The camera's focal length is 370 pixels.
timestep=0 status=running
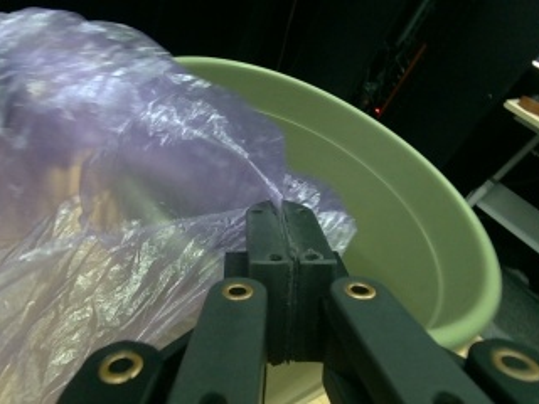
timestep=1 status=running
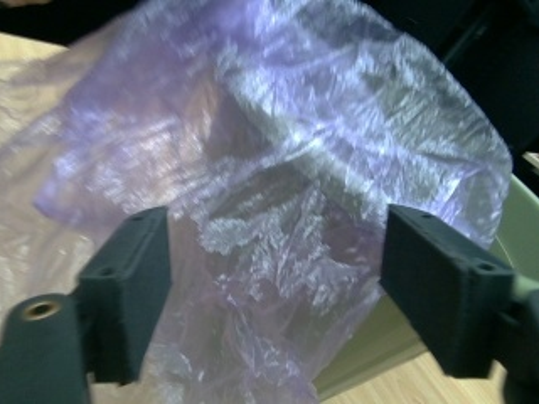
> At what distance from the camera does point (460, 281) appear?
70 millimeters.
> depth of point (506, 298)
68 millimeters.
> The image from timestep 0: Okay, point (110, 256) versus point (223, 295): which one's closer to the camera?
Point (223, 295).
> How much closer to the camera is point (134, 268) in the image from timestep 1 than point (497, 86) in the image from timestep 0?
1425 millimeters.
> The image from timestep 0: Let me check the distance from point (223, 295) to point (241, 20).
1599 millimeters.
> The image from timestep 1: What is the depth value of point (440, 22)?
1448 millimeters.
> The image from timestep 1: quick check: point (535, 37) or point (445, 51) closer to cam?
Point (535, 37).
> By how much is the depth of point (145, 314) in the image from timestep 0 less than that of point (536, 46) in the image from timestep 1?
1444 millimeters.
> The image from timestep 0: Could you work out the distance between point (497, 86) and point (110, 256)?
1728 millimeters.
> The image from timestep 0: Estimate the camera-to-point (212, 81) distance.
252 millimeters.
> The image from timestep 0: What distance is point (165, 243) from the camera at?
139 millimeters.
